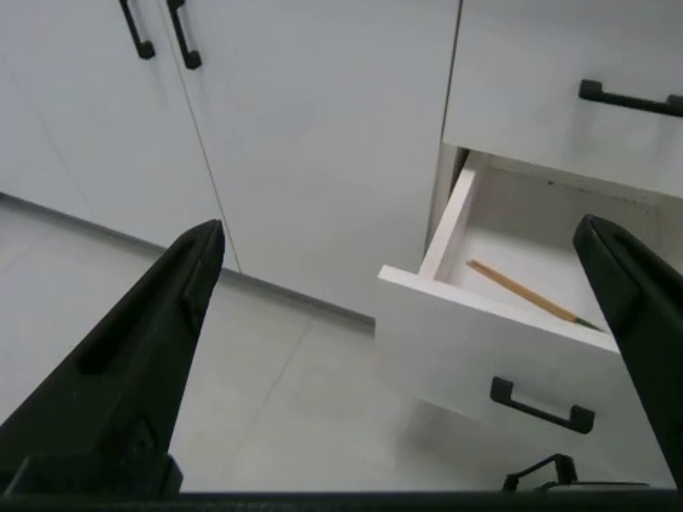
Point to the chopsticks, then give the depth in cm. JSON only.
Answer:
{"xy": [528, 295], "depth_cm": 62.0}

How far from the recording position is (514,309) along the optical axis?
1.337 feet

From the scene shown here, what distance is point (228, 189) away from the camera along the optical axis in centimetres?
80.4

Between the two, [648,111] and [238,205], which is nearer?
[648,111]

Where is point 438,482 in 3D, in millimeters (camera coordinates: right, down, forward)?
(170, 394, 786)

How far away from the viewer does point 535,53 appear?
1.508 feet

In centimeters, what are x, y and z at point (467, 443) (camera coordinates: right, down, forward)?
(23.3, 34.5, 83.1)

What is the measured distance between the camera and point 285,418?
0.872 metres

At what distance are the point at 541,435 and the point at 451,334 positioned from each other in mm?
180

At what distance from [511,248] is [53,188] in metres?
0.963

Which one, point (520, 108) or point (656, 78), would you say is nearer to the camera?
point (656, 78)

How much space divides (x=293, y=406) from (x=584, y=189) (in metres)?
0.649

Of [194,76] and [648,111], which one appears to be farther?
[194,76]

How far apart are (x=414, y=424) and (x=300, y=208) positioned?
45.1 cm

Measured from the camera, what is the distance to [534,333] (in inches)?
15.77

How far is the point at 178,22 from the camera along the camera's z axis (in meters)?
0.590

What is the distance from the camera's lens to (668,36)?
0.405 meters

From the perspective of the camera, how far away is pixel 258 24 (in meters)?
0.569
